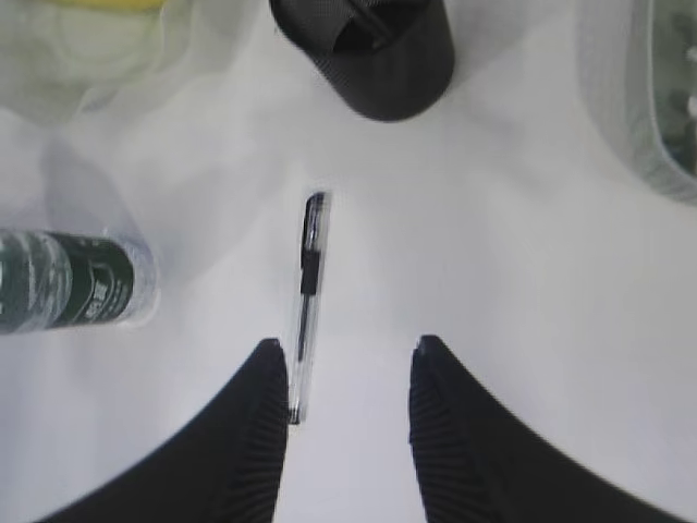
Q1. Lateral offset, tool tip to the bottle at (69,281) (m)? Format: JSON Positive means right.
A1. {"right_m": -0.150}

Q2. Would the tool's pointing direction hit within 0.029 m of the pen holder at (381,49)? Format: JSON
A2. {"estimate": false}

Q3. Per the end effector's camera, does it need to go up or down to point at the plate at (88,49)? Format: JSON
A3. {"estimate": "up"}

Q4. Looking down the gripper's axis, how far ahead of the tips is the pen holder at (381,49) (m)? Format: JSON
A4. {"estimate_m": 0.159}

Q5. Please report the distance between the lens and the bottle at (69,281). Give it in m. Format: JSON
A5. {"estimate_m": 0.299}

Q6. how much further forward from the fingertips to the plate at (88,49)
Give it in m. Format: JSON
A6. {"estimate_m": 0.342}

